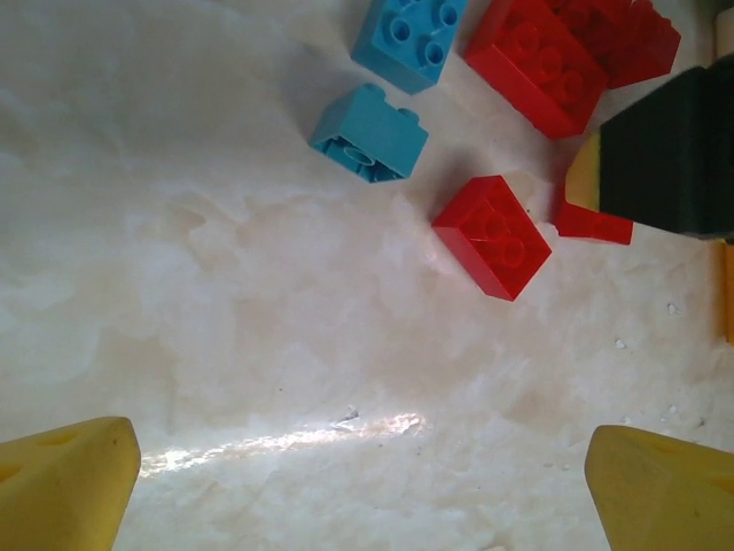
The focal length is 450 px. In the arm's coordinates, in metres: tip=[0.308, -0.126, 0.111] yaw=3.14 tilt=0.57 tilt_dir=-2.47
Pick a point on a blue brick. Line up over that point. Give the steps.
Blue brick: pixel (406, 37)
Spot straight below the gripper: (253, 339)
Gap right in the picture ≈ 0.053 m
Gap up in the picture ≈ 0.115 m
Picture right, in the arm's axes = (cos(yaw), sin(yaw)) = (cos(3.14), sin(3.14)) = (-1.000, 0.002)
Picture up, in the arm's axes = (-sin(yaw), cos(yaw)) = (-0.002, -1.000)
Move = gap right · picture right + gap up · picture up = 0.053 · (-1.000, 0.002) + 0.115 · (-0.002, -1.000) = (-0.053, -0.115) m
Target = tip + move = (0.308, -0.126) + (-0.053, -0.115) = (0.255, -0.241) m
Length of the move = √((-0.053)² + (-0.115)²) = 0.127 m
Lined up before moving (within 0.02 m)? 0.127 ≥ 0.02, so no
